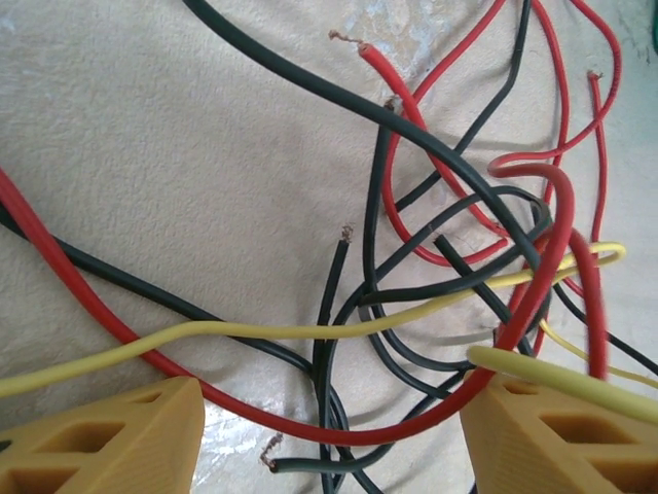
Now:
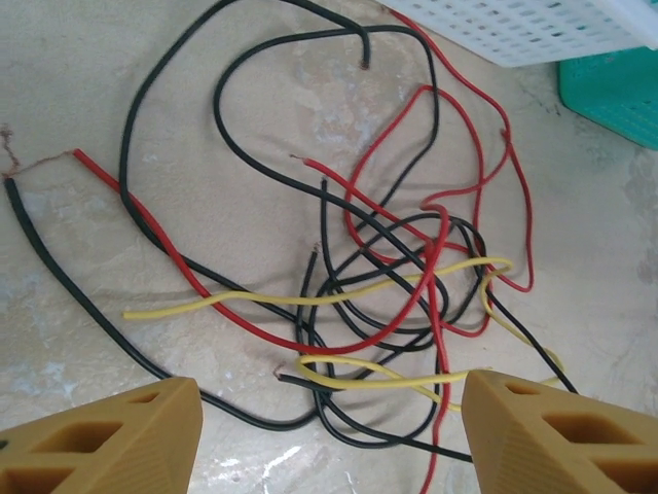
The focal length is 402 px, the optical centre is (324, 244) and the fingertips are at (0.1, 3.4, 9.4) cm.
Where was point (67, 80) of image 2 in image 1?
out of view
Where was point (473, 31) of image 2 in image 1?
out of view
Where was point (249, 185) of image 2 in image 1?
[224, 113]
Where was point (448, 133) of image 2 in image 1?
[530, 67]
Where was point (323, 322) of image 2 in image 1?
[343, 362]
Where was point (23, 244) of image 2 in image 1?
out of view
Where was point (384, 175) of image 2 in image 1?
[440, 121]
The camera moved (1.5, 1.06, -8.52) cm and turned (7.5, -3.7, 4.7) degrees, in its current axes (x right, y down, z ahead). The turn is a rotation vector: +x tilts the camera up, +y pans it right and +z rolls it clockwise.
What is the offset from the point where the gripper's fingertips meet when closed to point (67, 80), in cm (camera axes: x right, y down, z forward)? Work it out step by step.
Same point in image 1: out of view, so can't triangulate
Depth by eye ≈ 15.1 cm
Right of the camera ≈ -9.8 cm
Down from the camera ≈ -6.2 cm
Offset = (right, down, depth) − fingertips = (-9.8, -6.2, 15.1) − (0.1, 3.4, 9.4) = (-9.9, -9.6, 5.7) cm
If I closed now, would that point be between the fingertips? no
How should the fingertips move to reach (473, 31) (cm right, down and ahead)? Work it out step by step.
Same point in image 1: out of view, so can't triangulate
Depth by eye ≈ 24.4 cm
Right of the camera ≈ 9.1 cm
Down from the camera ≈ -13.1 cm
Offset = (right, down, depth) − fingertips = (9.1, -13.1, 24.4) − (0.1, 3.4, 9.4) = (9.0, -16.5, 15.0) cm
If I closed now, would that point be between the fingertips? no
